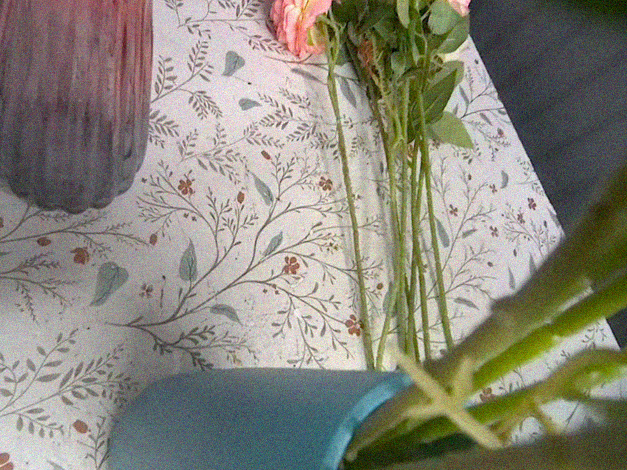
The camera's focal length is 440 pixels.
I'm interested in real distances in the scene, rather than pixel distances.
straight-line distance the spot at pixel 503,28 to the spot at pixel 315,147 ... 409 millimeters
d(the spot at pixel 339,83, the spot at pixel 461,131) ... 148 millimeters
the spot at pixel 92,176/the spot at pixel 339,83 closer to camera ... The spot at pixel 92,176
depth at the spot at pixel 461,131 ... 522 millimeters
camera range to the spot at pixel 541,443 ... 67 millimeters
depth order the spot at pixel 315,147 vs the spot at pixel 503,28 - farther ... The spot at pixel 503,28
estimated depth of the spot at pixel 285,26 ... 424 millimeters
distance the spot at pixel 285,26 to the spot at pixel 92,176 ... 250 millimeters
